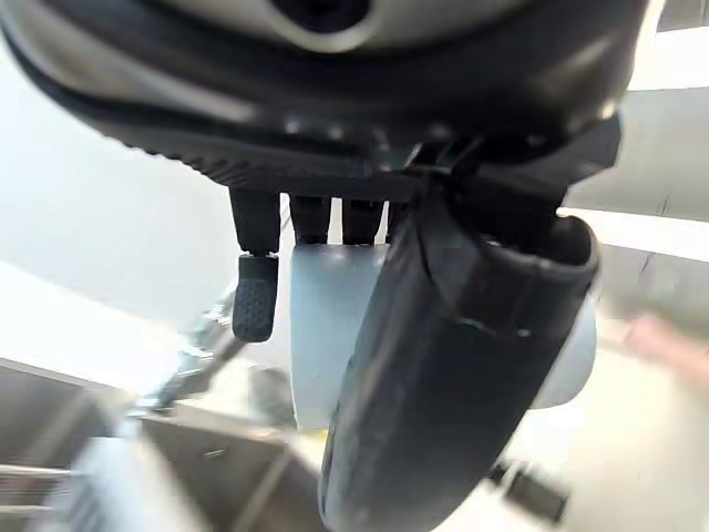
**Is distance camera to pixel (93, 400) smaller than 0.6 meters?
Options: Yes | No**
Yes

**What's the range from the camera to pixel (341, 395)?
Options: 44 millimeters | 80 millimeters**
80 millimeters

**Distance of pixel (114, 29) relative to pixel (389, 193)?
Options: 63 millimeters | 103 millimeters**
63 millimeters

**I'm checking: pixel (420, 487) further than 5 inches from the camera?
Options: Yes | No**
No

